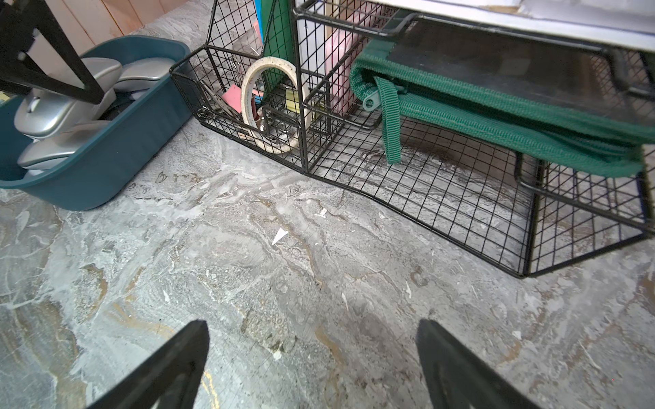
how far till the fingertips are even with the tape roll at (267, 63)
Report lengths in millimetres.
210 mm.
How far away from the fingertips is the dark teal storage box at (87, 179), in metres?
0.278 m.
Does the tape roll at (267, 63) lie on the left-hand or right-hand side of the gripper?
Left.
